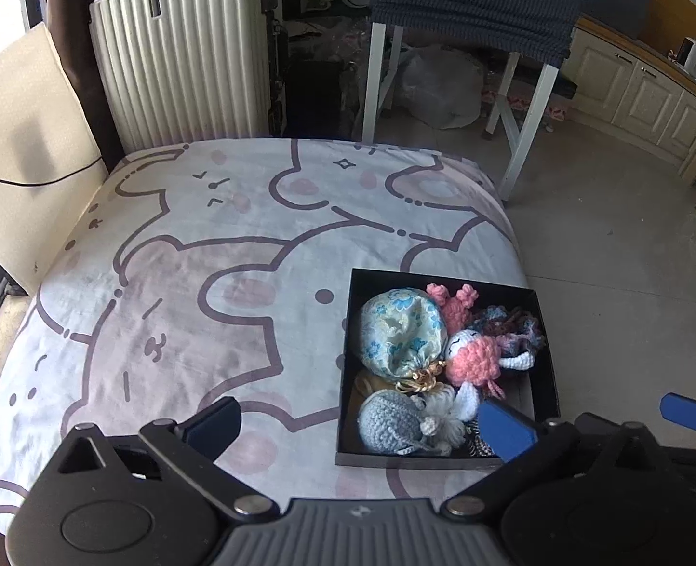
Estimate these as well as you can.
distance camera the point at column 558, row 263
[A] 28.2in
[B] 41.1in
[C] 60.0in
[A] 28.2in
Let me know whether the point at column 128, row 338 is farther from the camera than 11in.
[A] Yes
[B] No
[A] Yes
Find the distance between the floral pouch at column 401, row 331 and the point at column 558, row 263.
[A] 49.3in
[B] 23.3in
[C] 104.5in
[B] 23.3in
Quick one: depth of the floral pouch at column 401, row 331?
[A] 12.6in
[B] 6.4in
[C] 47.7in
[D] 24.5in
[A] 12.6in
